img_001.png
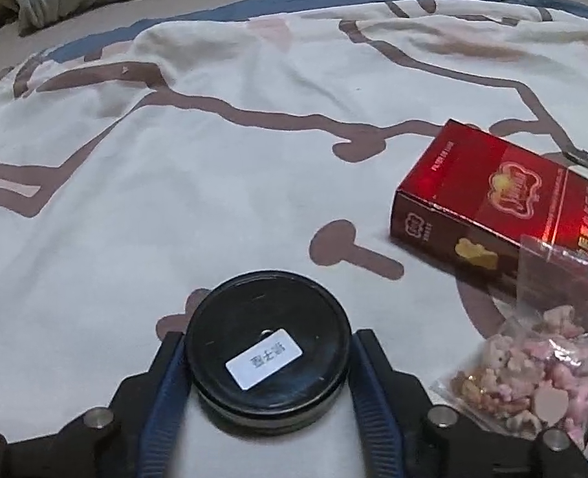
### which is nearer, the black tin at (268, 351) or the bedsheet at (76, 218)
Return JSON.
{"estimate": "black tin"}

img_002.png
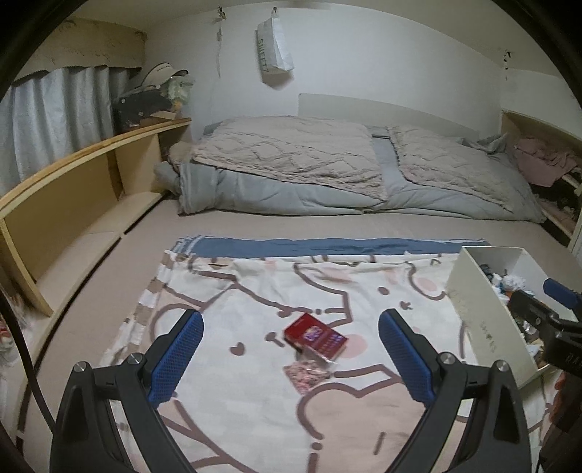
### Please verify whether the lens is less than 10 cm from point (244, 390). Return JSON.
{"estimate": false}

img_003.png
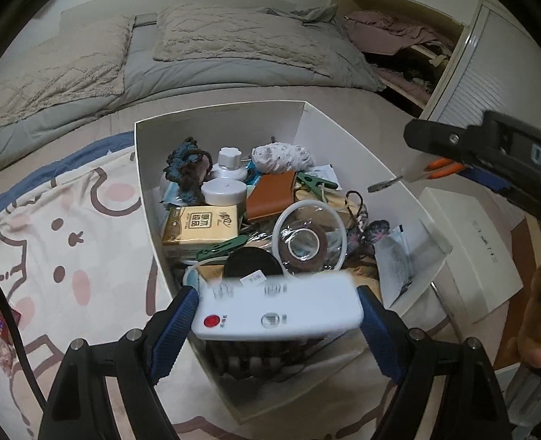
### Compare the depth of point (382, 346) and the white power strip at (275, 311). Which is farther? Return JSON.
{"estimate": "white power strip at (275, 311)"}

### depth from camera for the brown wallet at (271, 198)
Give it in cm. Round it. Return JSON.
{"estimate_cm": 22}

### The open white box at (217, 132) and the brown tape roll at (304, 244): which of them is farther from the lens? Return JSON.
{"estimate": "open white box"}

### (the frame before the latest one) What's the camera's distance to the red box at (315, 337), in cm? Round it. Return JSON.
{"estimate_cm": 32}

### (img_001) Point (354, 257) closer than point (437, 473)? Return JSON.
{"estimate": false}

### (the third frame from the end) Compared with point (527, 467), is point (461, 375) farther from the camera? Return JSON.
{"estimate": true}

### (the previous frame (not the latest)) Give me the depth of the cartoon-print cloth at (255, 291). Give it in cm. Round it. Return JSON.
{"estimate_cm": 42}

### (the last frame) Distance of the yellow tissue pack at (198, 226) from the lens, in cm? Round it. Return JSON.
{"estimate_cm": 20}

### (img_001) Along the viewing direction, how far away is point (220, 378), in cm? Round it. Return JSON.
{"estimate_cm": 10}

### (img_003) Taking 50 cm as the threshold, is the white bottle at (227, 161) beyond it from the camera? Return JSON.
{"estimate": false}

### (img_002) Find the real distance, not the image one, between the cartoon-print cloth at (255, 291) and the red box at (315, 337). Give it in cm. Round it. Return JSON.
{"estimate_cm": 15}

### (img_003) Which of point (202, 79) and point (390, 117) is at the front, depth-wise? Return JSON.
{"estimate": "point (202, 79)"}

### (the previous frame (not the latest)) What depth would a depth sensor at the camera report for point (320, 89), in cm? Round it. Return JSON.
{"estimate_cm": 86}

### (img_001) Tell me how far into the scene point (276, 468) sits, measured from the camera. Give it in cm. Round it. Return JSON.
{"estimate_cm": 9}

